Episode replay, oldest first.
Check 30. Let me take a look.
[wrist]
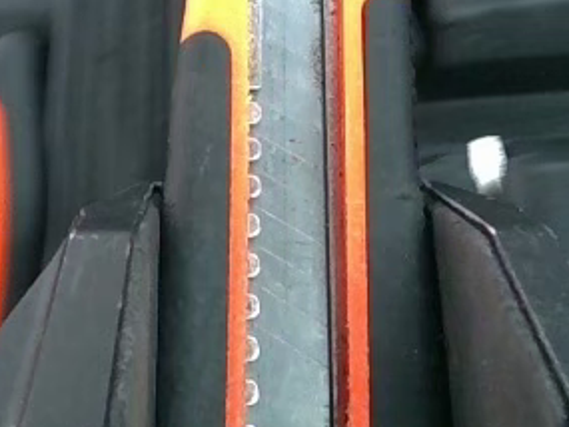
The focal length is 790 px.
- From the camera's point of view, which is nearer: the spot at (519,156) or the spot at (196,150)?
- The spot at (196,150)
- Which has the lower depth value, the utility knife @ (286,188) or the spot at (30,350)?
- The spot at (30,350)
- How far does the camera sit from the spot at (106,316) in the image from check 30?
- ~0.065 m
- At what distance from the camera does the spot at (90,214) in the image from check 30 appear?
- ~0.081 m
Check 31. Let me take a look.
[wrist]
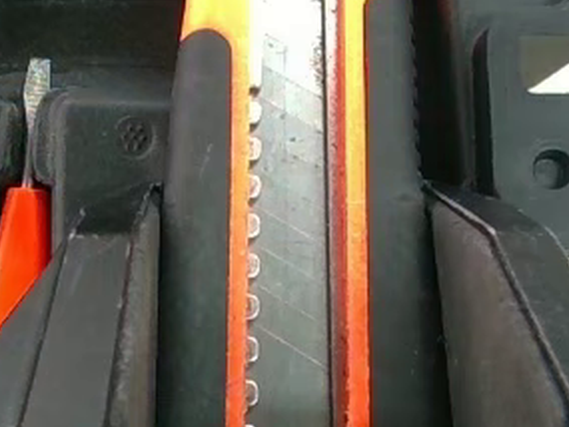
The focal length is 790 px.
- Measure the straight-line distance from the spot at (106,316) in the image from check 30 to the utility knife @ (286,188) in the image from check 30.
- ~0.034 m
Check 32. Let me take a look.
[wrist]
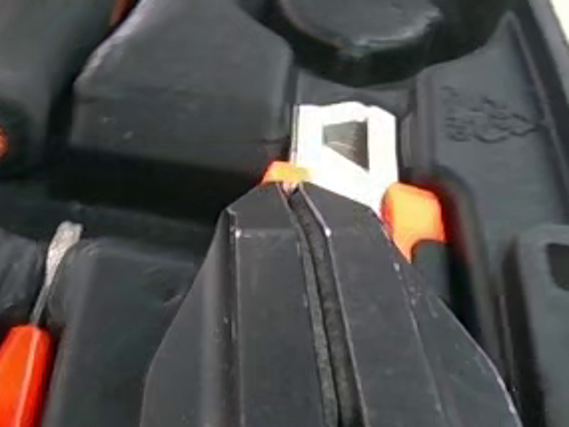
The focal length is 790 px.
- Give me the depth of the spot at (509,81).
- ~0.144 m
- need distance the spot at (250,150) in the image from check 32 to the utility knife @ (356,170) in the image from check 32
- ~0.018 m
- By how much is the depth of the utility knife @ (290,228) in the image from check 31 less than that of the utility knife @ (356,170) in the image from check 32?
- 0.041 m
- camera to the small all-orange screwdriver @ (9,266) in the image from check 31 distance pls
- ~0.106 m
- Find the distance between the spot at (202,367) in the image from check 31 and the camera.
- ~0.082 m
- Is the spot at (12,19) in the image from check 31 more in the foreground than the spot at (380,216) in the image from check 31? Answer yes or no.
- No
